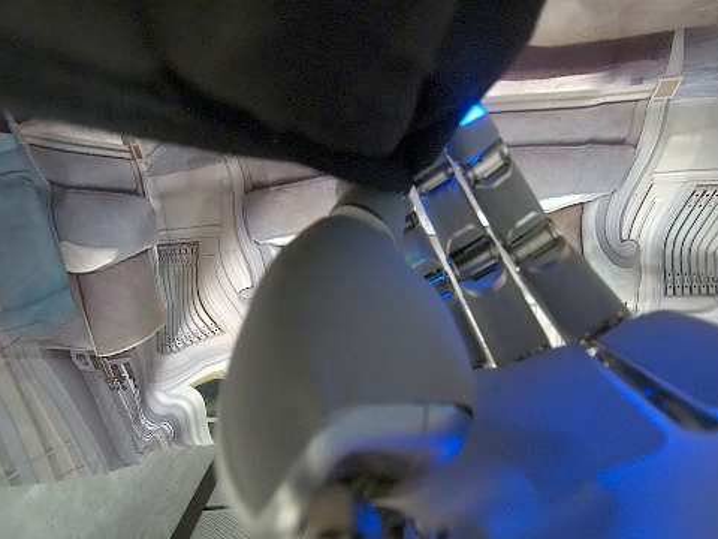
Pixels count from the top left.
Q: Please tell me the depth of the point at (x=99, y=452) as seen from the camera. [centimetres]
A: I'd say 85.4 cm.
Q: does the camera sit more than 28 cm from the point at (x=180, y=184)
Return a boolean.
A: True
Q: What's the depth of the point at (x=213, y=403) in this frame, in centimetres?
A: I'd estimate 78.5 cm.
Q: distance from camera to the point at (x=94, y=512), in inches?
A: Estimated at 42.2 in.
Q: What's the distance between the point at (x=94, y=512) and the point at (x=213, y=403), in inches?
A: Looks like 27.6 in.
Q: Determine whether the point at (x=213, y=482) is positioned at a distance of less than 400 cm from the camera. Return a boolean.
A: True
